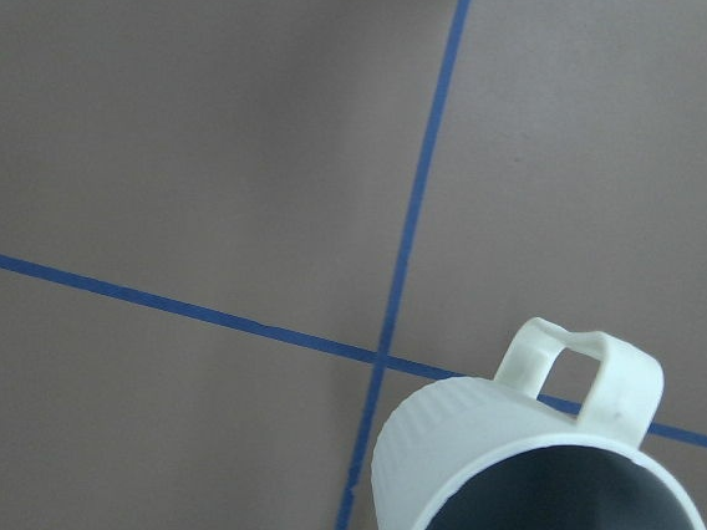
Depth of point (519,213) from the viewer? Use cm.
47.9 cm.
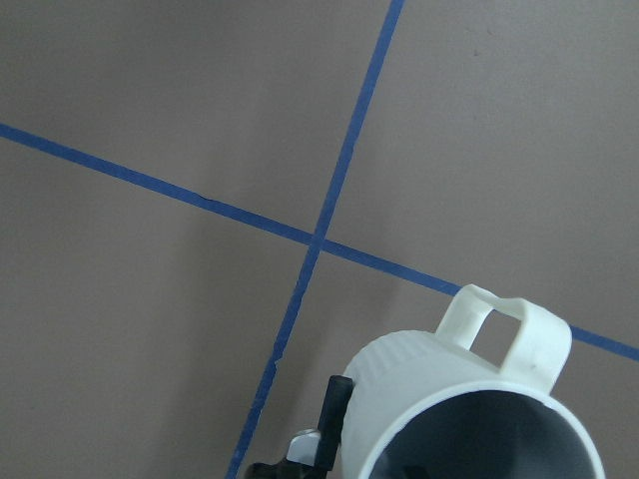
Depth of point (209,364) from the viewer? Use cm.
37.4 cm.
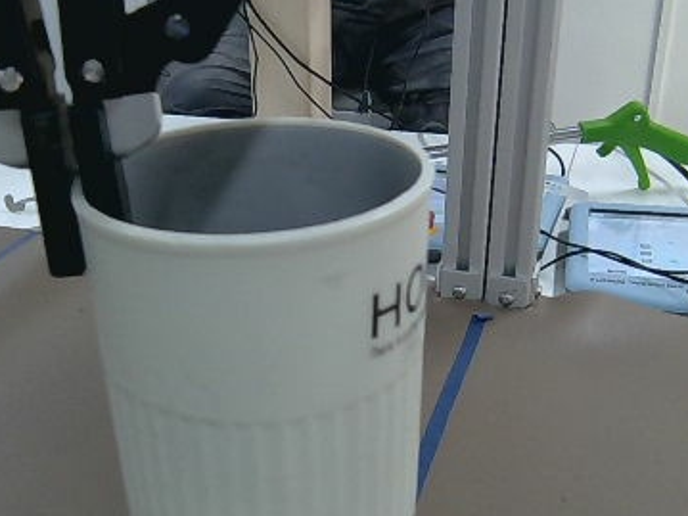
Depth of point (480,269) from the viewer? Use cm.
62.1 cm.
